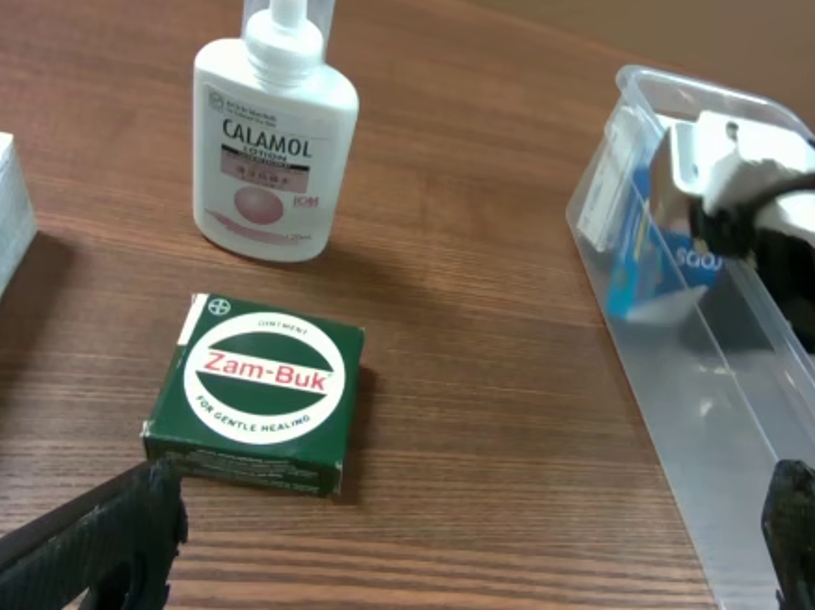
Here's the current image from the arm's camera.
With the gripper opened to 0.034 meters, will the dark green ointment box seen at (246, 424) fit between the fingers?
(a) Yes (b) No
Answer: b
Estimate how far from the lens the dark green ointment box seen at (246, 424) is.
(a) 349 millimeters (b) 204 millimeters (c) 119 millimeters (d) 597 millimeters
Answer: b
